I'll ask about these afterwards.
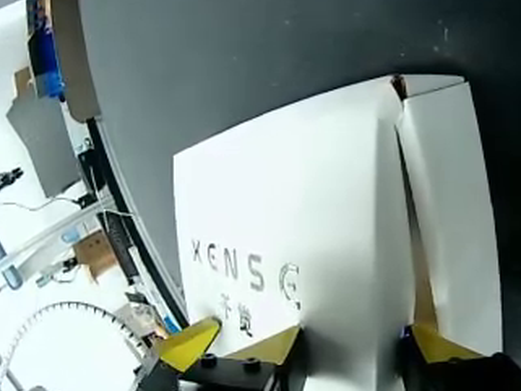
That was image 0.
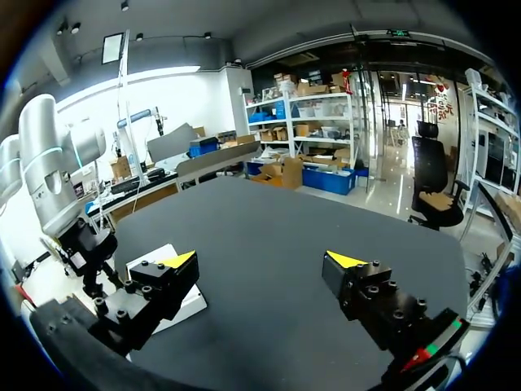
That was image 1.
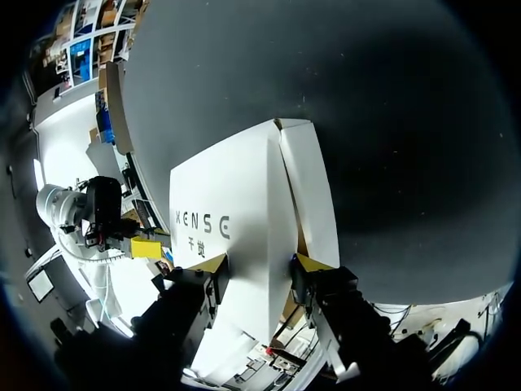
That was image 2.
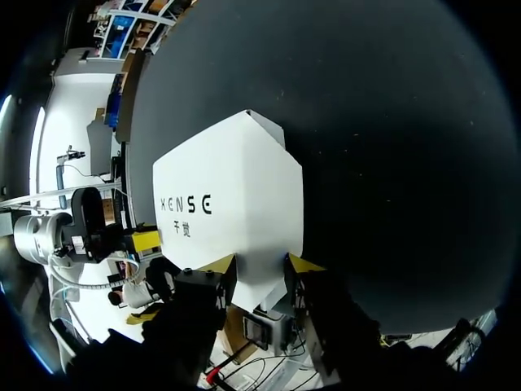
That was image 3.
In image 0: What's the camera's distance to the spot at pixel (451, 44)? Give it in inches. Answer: 3.7 inches
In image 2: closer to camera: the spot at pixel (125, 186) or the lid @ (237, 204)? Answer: the lid @ (237, 204)
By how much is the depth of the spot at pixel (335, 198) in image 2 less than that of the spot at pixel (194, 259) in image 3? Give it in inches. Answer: 1.1 inches
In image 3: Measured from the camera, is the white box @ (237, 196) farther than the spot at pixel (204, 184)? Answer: nope
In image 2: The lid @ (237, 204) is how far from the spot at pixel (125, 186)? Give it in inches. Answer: 57.3 inches
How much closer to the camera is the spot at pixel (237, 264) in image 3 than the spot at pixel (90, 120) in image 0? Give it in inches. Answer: 45.3 inches
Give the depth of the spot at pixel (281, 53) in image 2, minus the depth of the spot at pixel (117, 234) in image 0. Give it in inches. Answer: -48.6 inches
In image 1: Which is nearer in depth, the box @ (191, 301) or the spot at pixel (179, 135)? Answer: the box @ (191, 301)
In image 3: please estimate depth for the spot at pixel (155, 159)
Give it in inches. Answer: 12.5 inches
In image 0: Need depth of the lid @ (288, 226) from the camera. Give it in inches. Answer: 4.6 inches
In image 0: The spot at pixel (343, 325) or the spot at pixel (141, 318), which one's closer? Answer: the spot at pixel (343, 325)
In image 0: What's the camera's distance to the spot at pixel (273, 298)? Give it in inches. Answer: 5.1 inches
